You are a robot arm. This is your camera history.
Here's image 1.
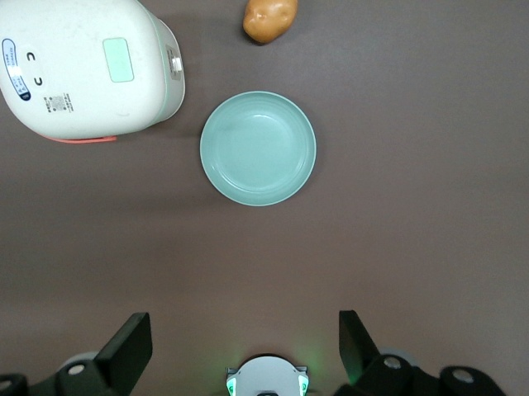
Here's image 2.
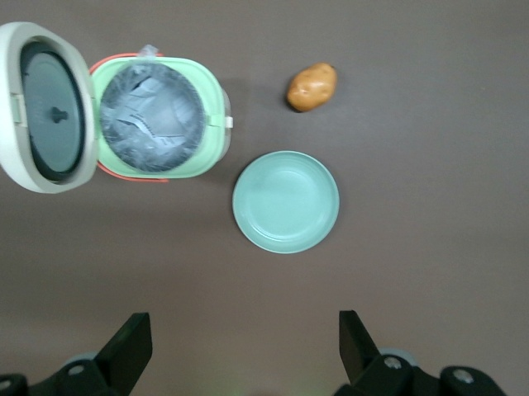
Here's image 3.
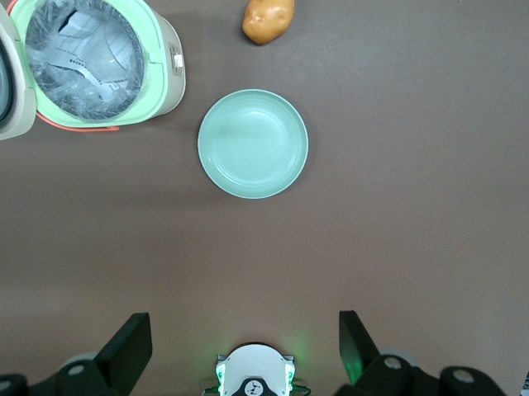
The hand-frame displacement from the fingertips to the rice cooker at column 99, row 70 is 199 mm to the left, 180 mm up and 257 mm forward.
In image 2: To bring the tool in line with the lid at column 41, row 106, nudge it left.
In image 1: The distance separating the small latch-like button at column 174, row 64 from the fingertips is 382 mm.
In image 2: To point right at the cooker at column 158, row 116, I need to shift 138 mm to the left and 127 mm up.
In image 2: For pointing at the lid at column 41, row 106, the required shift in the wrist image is up.
